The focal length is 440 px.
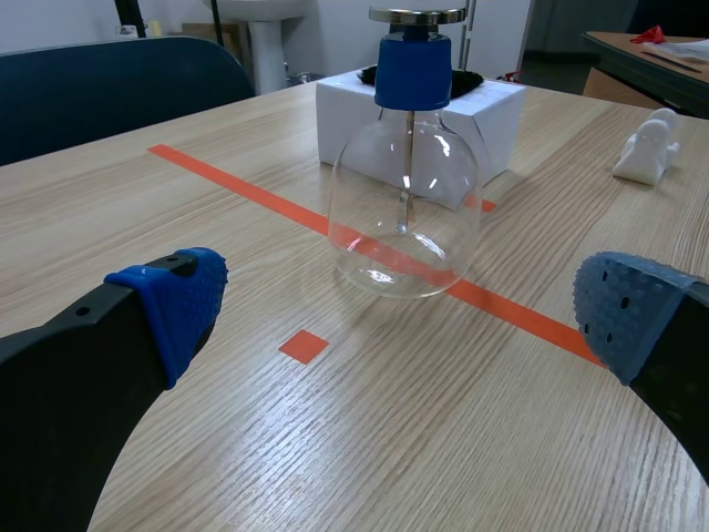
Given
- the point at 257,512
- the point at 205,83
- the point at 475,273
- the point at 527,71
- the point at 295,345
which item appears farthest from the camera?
the point at 527,71

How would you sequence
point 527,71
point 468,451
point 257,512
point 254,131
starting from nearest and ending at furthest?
point 257,512 → point 468,451 → point 254,131 → point 527,71

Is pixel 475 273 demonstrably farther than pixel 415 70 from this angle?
Yes

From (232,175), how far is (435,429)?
1.013 ft

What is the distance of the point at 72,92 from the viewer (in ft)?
1.64

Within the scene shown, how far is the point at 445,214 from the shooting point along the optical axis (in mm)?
227

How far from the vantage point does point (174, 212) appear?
1.150ft

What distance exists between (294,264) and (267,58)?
236.8 cm

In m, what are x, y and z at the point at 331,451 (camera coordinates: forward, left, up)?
(0.188, 0.011, -0.077)

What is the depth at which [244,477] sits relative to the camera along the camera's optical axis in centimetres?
17.8

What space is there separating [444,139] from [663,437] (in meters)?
0.17

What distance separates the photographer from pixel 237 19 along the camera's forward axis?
6.976 ft

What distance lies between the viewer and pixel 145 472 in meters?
0.18

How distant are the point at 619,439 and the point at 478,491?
0.07m

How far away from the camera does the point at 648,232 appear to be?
34.3 cm

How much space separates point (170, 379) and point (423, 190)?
0.535 ft

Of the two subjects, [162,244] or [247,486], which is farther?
[162,244]

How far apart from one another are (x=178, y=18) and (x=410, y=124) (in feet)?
8.09

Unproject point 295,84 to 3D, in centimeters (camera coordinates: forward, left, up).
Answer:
(246.5, 35.8, 107.5)

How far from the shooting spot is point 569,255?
314 mm

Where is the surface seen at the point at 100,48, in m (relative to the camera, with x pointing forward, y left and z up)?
(0.513, 0.307, 0.269)

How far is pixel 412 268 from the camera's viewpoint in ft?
0.78

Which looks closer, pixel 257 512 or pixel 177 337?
pixel 177 337
